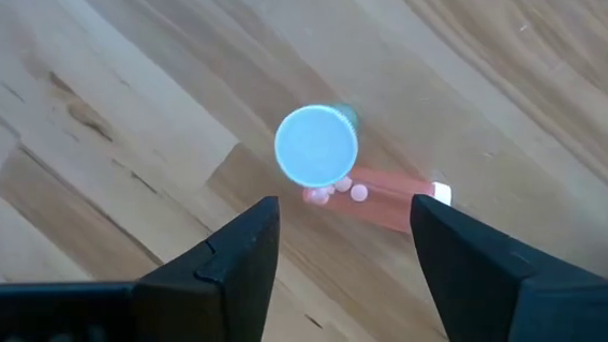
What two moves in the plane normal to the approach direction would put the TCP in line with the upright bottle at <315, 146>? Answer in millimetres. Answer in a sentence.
Depth aside, aligning with the upright bottle at <315, 146> needs a move of 11 mm to the left and 18 mm up.

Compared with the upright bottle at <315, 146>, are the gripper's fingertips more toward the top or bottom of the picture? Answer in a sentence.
The gripper's fingertips are closer to the bottom edge than the upright bottle at <315, 146>.

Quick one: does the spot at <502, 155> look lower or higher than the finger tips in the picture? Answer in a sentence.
The spot at <502, 155> is higher in the picture.

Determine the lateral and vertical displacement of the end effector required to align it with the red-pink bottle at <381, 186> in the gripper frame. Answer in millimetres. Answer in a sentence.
The sideways and vertical offset from the gripper's axis to the red-pink bottle at <381, 186> is 21 mm to the right and 22 mm down.

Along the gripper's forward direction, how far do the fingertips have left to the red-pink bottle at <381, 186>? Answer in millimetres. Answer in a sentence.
Measured along the approach axis, the fingertips are short of the red-pink bottle at <381, 186> by 60 mm.

